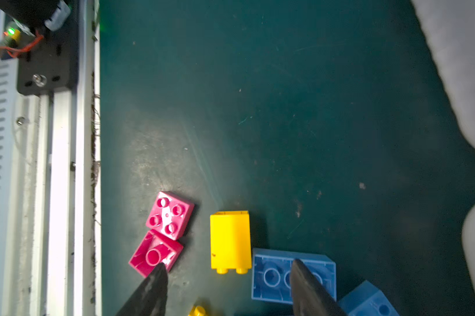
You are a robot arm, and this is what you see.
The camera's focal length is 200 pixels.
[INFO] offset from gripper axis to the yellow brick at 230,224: 6 millimeters right / 26 millimeters down
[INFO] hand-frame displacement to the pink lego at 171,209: 44 millimeters left / 25 millimeters down / 73 millimeters forward
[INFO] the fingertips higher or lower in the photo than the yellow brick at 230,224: lower
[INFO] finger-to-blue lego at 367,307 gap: 132 millimeters
